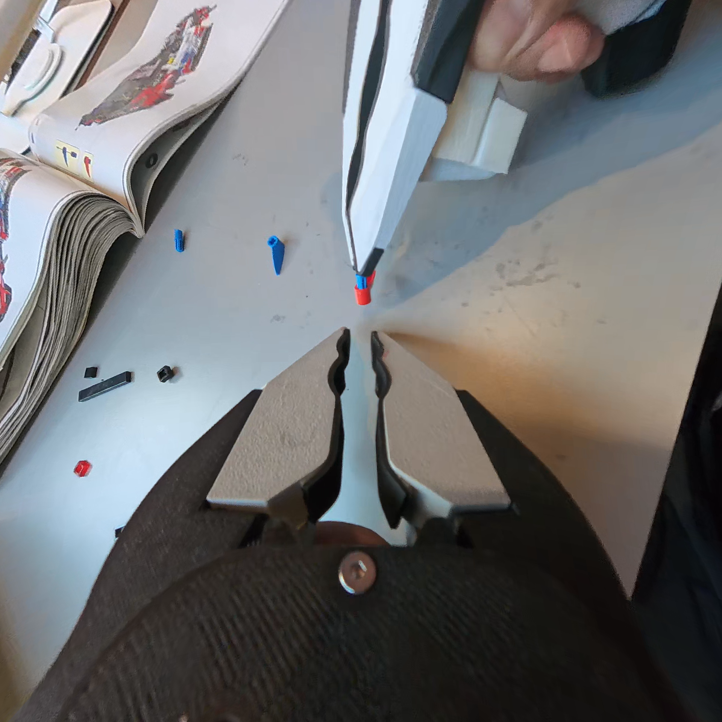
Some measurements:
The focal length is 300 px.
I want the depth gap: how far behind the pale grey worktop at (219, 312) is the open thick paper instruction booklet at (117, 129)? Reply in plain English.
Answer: Depth difference is 4cm.
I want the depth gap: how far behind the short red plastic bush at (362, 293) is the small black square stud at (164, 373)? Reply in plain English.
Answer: Depth difference is 5cm.
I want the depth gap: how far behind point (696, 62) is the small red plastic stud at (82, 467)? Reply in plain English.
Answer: Depth difference is 7cm.
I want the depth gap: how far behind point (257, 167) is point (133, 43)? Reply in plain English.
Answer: Depth difference is 12cm.
